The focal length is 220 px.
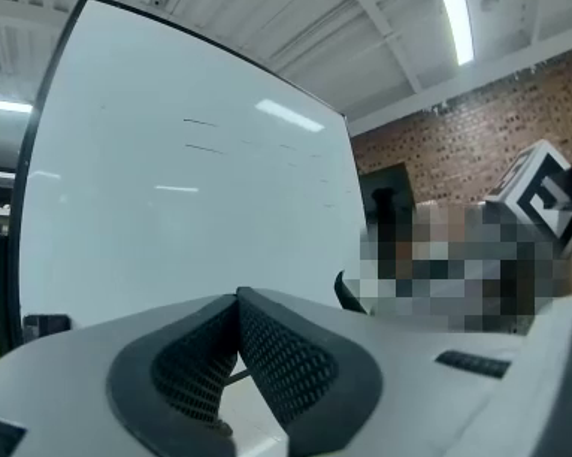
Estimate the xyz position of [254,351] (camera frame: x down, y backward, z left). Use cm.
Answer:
(5.7, -9.9, 1.2)

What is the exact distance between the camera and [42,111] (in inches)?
7.74

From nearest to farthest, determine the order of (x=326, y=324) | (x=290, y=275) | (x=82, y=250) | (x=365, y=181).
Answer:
(x=326, y=324)
(x=82, y=250)
(x=290, y=275)
(x=365, y=181)

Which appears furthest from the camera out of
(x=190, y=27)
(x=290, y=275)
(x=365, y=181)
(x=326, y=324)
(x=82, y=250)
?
(x=365, y=181)

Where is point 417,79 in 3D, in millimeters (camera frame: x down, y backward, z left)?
(-1567, -2122, -1570)

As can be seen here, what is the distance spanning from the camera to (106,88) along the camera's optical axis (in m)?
0.281

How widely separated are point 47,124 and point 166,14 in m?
1.723

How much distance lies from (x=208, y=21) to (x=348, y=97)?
72.30 inches

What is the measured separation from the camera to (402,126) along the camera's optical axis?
261.6cm

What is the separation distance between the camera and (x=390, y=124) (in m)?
2.702

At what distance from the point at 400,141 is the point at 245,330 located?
3153 millimetres

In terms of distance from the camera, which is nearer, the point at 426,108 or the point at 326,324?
the point at 326,324

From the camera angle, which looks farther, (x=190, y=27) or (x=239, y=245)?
(x=190, y=27)

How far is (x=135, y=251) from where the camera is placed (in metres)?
0.325

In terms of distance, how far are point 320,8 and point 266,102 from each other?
60.00 inches

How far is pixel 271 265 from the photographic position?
1.862 ft

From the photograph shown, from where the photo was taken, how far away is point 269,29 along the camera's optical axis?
1.450 meters

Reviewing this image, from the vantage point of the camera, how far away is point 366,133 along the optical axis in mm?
2894

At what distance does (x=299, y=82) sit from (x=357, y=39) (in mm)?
778

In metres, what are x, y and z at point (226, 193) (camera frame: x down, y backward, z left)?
(-0.077, -0.483, 0.131)

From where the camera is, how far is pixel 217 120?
479 mm

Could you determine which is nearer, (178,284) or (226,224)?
(178,284)

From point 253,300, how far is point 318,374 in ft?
0.142
